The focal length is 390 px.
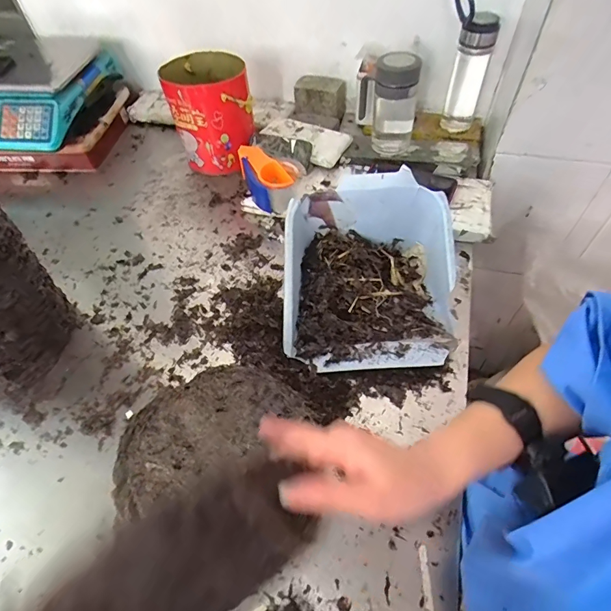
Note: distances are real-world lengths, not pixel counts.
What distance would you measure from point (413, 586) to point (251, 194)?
674 mm

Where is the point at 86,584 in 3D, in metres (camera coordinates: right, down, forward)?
(-0.109, 0.139, 0.193)

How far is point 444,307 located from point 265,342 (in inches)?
11.37

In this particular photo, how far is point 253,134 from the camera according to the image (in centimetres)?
85.6

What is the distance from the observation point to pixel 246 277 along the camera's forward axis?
0.68 metres

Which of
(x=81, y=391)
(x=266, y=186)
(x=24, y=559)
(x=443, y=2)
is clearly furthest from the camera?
(x=443, y=2)

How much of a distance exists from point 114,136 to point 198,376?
0.84 meters

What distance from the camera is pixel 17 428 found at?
53.2 cm

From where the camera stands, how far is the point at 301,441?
322 millimetres

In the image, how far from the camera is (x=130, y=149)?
98.8 centimetres

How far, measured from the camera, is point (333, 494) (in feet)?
0.89

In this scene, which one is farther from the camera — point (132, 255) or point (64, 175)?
point (64, 175)

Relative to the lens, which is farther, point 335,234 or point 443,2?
point 443,2

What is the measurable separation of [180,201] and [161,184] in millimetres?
90

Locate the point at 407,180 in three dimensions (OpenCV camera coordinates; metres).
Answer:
(0.156, -0.191, 0.588)

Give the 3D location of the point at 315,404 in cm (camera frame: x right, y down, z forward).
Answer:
(1.4, 13.4, 52.1)

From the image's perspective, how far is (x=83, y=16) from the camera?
1.02 metres

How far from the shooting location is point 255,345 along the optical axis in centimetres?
58.8

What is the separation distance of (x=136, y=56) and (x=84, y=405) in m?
1.01

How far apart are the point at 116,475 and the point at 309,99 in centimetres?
88.2

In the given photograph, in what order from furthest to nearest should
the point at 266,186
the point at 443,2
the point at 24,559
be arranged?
the point at 443,2 > the point at 266,186 > the point at 24,559

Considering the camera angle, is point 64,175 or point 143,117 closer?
point 64,175

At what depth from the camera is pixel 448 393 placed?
526mm
